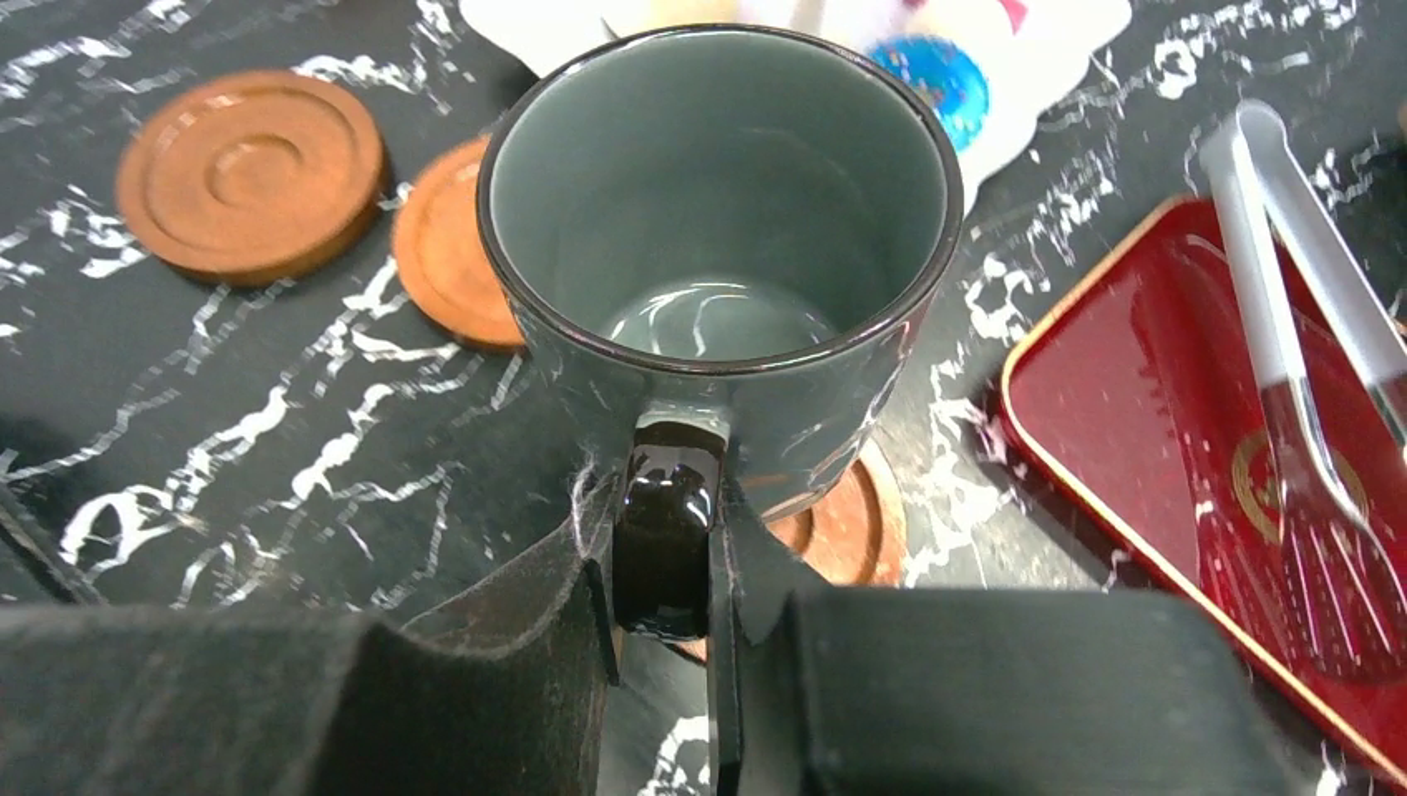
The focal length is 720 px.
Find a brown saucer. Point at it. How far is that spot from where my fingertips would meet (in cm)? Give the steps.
Where the fingertips would meet: pixel (666, 490), depth: about 14.9 cm
Brown saucer: pixel (251, 169), depth: about 31.6 cm
Forward = object depth - fingertip depth = 31.6 - 14.9 = 16.7 cm
Right of the fingertips: about -19.3 cm
Down from the fingertips: about -12.2 cm
Distance = sqrt(forward^2 + right^2 + down^2) = sqrt(16.7^2 + (-19.3)^2 + (-12.2)^2) = 28.3 cm
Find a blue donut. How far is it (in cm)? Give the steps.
Pixel: (921, 58)
Edge pixels: (901, 38), (983, 125)
Size in the image = sqrt((983 - 901)^2 + (125 - 38)^2) = 120 px
True size: about 5.6 cm
Depth = focal length * true size / size in the image = 720 * 5.6 / 120 = 33.6 cm
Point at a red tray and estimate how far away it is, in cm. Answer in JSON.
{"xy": [1130, 405], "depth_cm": 30.2}
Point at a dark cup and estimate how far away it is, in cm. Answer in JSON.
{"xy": [720, 183], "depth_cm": 17.9}
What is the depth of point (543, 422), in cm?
28.7
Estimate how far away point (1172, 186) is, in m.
0.354
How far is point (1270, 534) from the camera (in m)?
0.284
